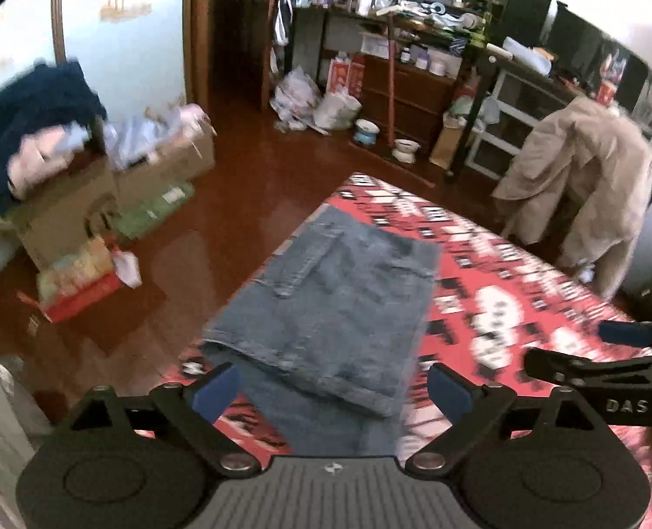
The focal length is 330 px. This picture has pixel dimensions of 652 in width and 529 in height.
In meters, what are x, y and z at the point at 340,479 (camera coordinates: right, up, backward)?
(0.002, -0.039, -0.049)

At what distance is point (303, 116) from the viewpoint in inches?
71.34

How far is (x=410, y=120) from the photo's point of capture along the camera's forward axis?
1561mm

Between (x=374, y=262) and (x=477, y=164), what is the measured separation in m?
1.649

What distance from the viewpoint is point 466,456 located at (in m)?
0.054

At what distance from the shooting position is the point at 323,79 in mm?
1860

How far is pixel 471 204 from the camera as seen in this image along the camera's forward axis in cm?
142.4

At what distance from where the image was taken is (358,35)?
65.43 inches

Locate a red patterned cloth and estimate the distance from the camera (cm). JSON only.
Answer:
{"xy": [501, 302], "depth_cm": 36.7}

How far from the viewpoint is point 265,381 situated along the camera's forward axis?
0.873ft

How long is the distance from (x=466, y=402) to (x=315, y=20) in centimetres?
233.5

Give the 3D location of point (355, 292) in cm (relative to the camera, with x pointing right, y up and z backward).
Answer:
(2.9, -2.7, -32.0)

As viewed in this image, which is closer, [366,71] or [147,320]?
[147,320]

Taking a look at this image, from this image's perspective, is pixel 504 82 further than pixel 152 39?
Yes

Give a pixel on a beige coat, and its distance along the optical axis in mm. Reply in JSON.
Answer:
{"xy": [587, 185], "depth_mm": 798}

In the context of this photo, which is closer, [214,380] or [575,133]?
[214,380]

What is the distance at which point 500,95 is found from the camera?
53.88 inches

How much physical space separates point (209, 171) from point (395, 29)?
3.895ft

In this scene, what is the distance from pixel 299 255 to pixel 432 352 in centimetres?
17.3
